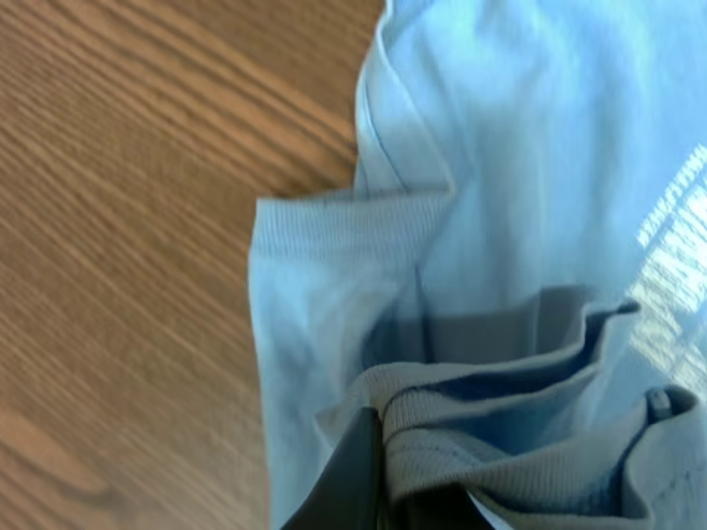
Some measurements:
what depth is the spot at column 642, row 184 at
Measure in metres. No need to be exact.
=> Close to 0.14 metres.
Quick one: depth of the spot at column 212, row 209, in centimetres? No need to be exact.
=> Depth: 18 centimetres.
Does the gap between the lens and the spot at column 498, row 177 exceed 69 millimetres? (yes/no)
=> yes
